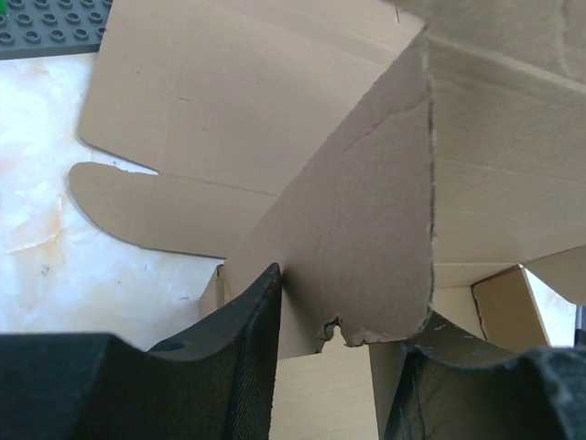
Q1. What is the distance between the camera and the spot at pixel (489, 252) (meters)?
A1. 0.263

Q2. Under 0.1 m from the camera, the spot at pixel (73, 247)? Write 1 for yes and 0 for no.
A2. 0

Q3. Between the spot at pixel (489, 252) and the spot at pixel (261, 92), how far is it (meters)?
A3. 0.239

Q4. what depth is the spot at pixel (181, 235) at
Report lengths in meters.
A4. 0.292

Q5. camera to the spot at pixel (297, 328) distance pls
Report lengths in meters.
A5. 0.129

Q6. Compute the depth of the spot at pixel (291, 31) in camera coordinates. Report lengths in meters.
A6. 0.412

